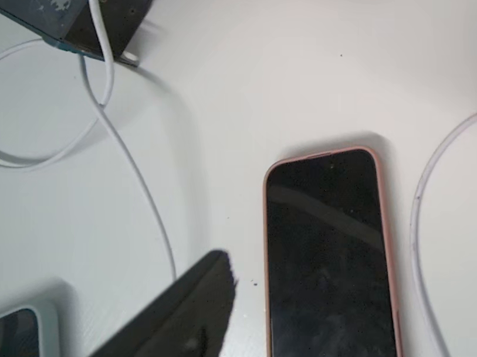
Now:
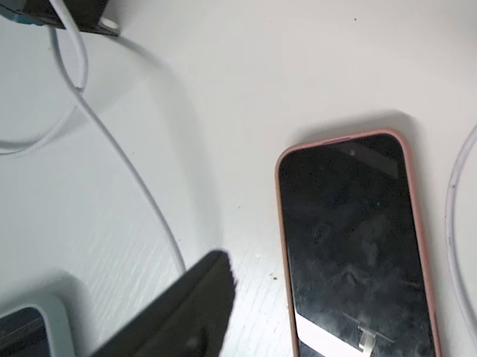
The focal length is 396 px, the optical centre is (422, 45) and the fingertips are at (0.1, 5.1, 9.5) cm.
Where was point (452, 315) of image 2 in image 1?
[413, 315]
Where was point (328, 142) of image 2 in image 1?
[311, 157]
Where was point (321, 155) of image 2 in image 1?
[304, 168]
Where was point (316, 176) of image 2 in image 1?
[298, 187]
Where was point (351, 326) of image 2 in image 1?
[321, 326]
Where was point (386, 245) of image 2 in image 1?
[356, 250]
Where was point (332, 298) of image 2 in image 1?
[305, 299]
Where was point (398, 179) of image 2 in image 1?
[370, 190]
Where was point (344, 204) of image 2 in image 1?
[321, 212]
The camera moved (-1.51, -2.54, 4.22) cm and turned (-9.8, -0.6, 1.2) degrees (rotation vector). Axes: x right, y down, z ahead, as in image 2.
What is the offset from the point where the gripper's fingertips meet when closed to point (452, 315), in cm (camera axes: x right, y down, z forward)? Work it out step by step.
Same point in image 1: (413, 315)
Lens distortion: small
Corrected for the turn = (413, 315) rotated by (9.8, 0.6, -1.2) degrees = (422, 225)
Parallax in y = 225 - 315 = -90 px
Pixels from centre = 225 - 45 = 180 px
Depth = (focal length * move down - pixels from centre * move ahead) / parallax = (396 * (-2.54) - 180 * 4.22) / (-90) = (-1005.84 - 759.6) / (-90) = -1765.44 / (-90) = 19.6 cm
Right of the camera ≈ 1.5 cm
Down from the camera ≈ 12.5 cm
Offset = (right, down, depth) - fingertips = (1.5, 12.5, 19.6) - (0.1, 5.1, 9.5) = (1.4, 7.4, 10.1) cm
Between the fingers? no
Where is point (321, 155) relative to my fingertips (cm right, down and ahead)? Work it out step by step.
Same point in image 1: (304, 168)
Lens distortion: small
Corrected for the turn = (304, 168) rotated by (9.8, 0.6, -1.2) degrees = (315, 99)
Parallax in y = 99 - 155 = -56 px
Pixels from centre = 99 - 45 = 54 px
Depth = (focal length * move down - pixels from centre * move ahead) / parallax = (396 * (-2.54) - 54 * 4.22) / (-56) = (-1005.84 - 227.88) / (-56) = -1233.72 / (-56) = 22.0 cm
Right of the camera ≈ -5.6 cm
Down from the camera ≈ 5.8 cm
Offset = (right, down, depth) - fingertips = (-5.6, 5.8, 22.0) - (0.1, 5.1, 9.5) = (-5.7, 0.7, 12.5) cm
Between the fingers? no
